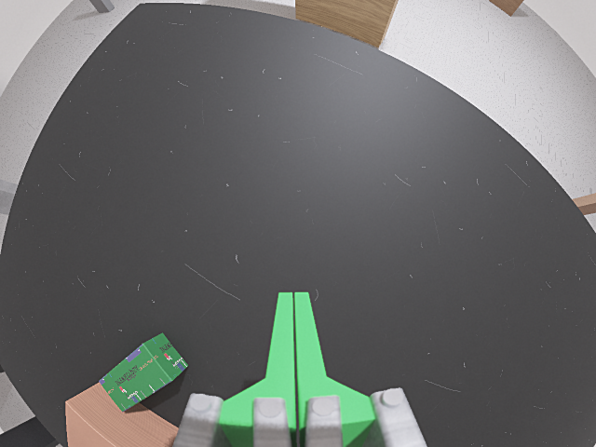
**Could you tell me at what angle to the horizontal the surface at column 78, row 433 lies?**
Around 0°

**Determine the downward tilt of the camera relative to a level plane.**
Around 83°

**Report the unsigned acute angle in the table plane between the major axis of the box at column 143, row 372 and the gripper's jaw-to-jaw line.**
Around 38°

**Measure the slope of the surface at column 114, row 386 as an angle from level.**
Around 0°

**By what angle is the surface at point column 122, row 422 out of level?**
Around 90°

